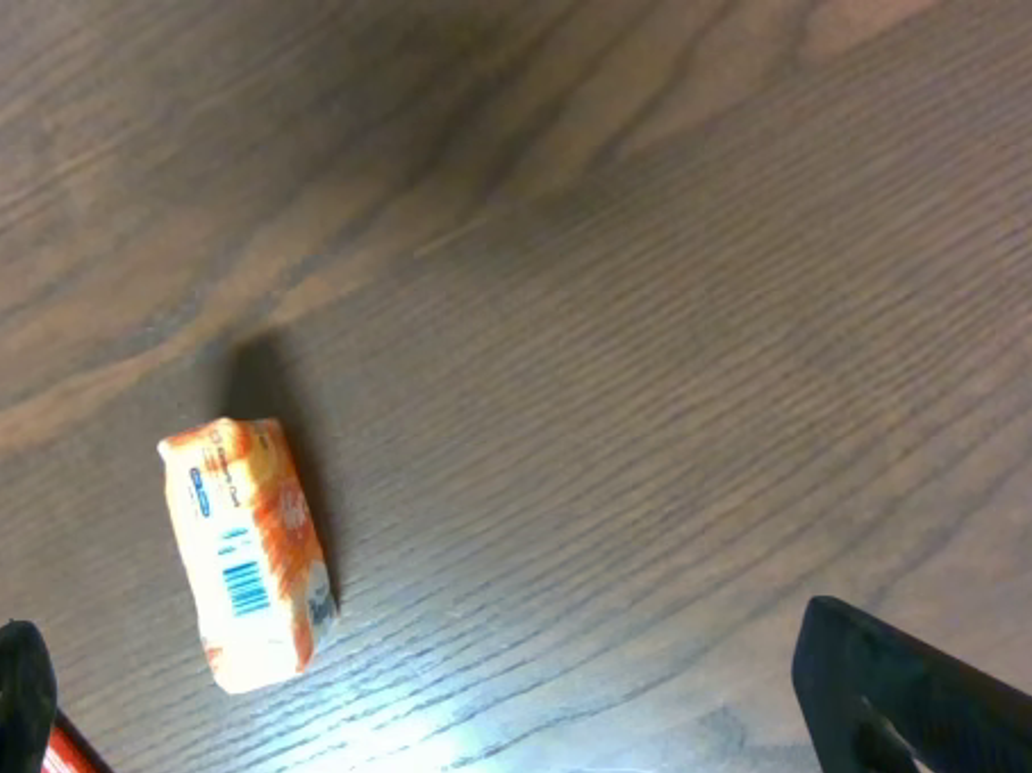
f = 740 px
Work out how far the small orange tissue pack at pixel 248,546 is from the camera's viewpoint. It's roughly 8.1in from the lens.
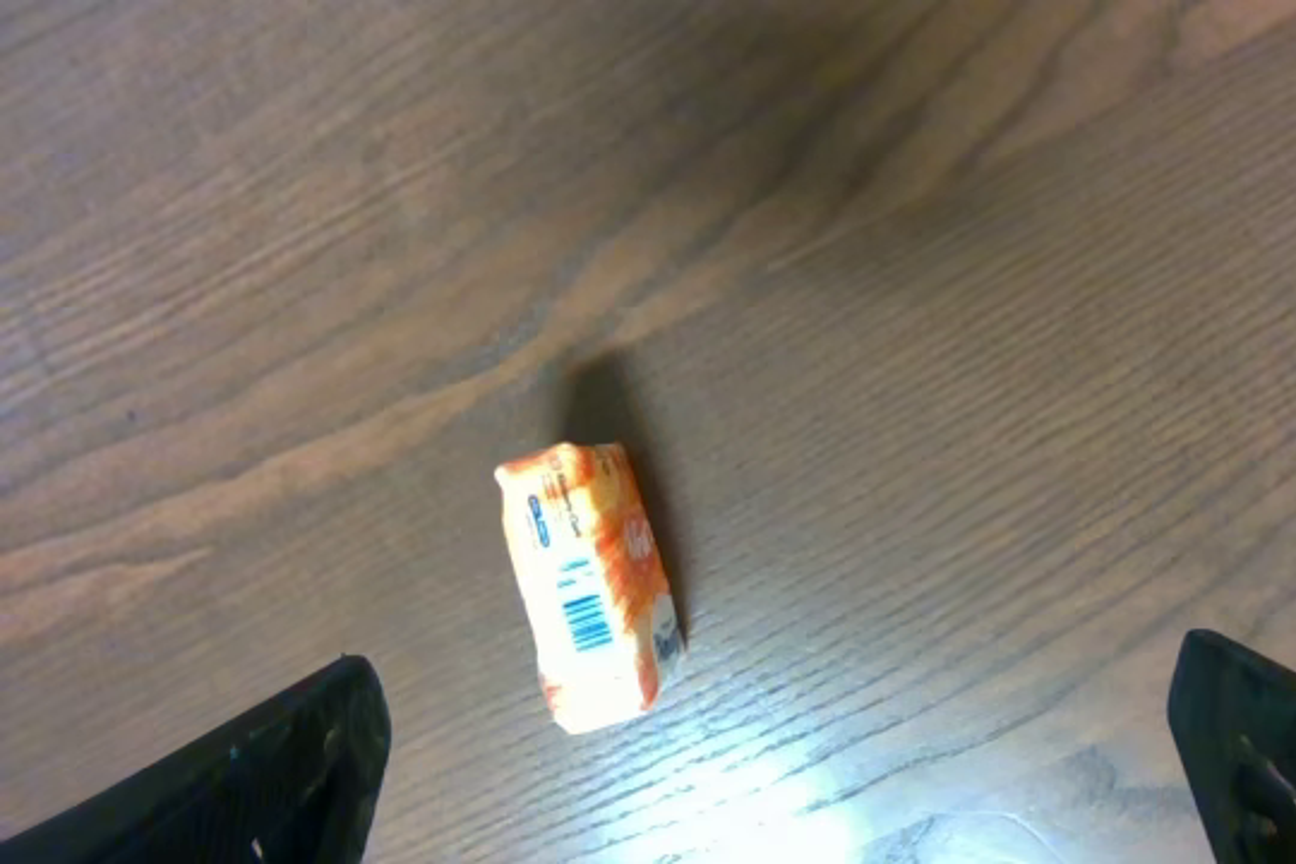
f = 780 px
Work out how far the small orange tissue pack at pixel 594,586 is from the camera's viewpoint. It's roughly 8.1in from the lens.
